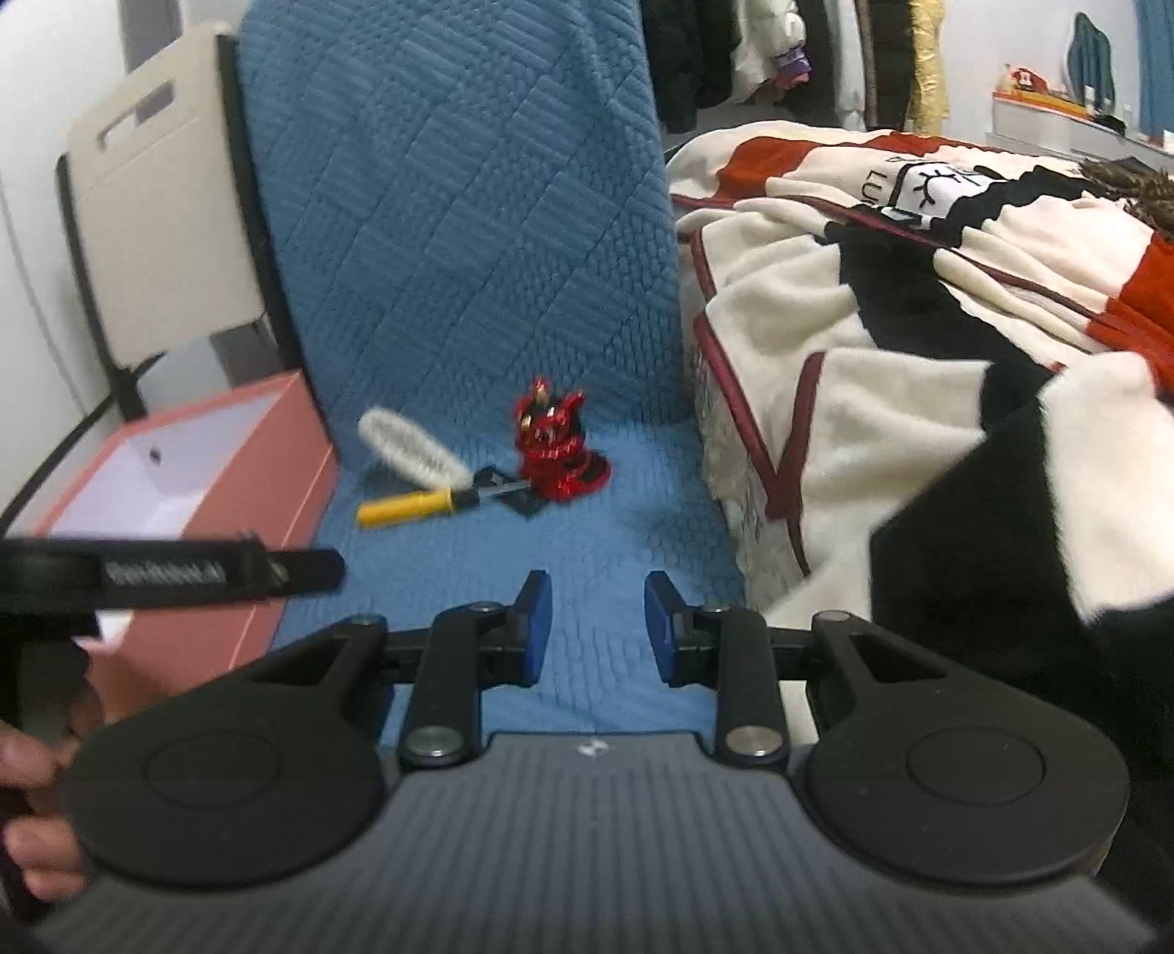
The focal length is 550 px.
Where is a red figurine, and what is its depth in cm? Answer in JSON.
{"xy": [560, 468], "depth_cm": 43.6}
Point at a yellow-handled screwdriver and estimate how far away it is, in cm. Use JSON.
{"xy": [422, 505], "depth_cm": 44.9}
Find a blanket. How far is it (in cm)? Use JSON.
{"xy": [931, 343], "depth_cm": 21.5}
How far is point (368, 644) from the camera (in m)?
0.08
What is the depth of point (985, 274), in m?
0.24
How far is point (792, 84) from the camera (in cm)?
108.9
